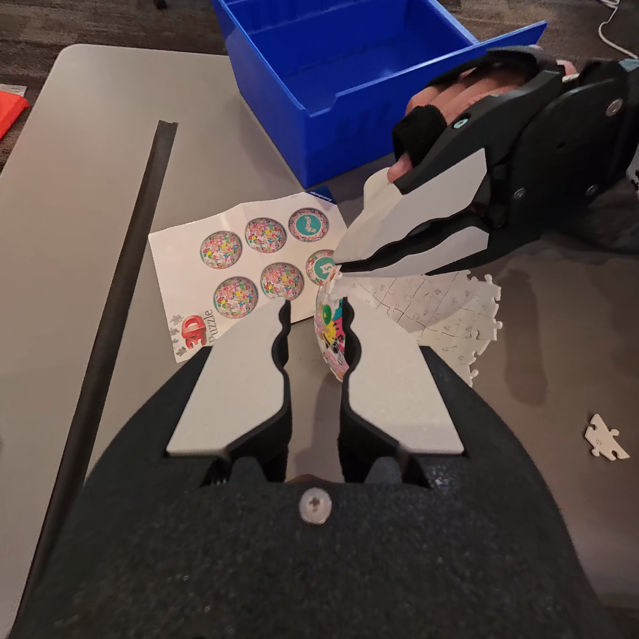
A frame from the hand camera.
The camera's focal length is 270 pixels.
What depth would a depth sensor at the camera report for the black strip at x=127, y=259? 281 mm
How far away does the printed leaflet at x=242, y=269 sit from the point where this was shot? 283 mm
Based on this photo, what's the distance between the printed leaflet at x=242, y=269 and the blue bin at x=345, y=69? 340 mm
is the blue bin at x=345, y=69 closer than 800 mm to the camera Yes
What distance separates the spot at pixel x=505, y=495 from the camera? 54 mm
